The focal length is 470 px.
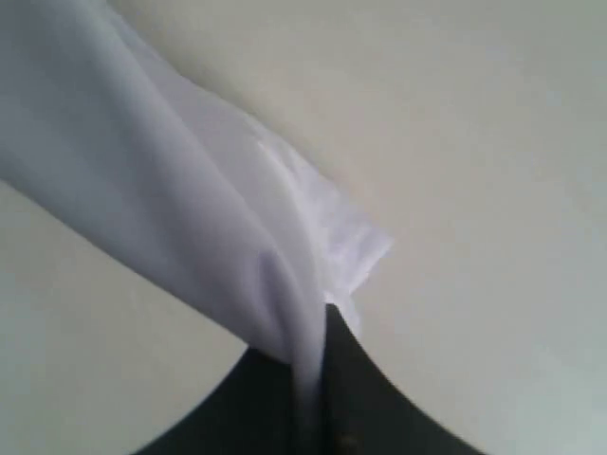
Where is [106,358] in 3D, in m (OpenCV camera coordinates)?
(-0.121, 0.092, 0.291)

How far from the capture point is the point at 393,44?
0.271m

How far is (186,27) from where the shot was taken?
10.90 inches

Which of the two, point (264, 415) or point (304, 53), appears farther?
point (304, 53)

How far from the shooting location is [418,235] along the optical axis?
27.5 cm

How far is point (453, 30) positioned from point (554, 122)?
78mm

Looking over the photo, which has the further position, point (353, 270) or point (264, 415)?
point (353, 270)

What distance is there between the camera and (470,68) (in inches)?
10.63

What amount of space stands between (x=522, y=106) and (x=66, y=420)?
0.334 m

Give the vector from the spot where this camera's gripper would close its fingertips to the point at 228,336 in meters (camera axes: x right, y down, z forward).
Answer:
(-0.045, 0.045, 0.166)

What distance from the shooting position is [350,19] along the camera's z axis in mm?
272

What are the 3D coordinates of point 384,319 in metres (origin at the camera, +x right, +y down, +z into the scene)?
(0.049, 0.065, 0.279)

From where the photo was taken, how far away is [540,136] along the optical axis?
10.61 inches

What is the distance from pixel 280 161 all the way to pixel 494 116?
0.413ft

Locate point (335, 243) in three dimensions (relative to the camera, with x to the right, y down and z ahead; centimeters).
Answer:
(1.9, 1.9, 27.4)

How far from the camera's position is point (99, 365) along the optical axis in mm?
291

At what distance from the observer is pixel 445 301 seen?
276 millimetres

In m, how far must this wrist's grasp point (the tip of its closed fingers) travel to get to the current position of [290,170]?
0.162

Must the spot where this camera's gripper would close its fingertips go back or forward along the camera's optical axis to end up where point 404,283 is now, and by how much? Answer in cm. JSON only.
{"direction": "forward", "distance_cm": 15.7}

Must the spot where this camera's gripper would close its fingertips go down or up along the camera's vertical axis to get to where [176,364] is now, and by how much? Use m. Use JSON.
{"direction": "down", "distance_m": 0.063}

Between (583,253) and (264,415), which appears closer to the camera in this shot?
(264,415)

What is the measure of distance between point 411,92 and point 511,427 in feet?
0.675

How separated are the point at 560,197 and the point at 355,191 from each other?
0.116m

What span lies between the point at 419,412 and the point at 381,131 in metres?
0.217

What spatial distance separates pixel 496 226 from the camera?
27.3 centimetres
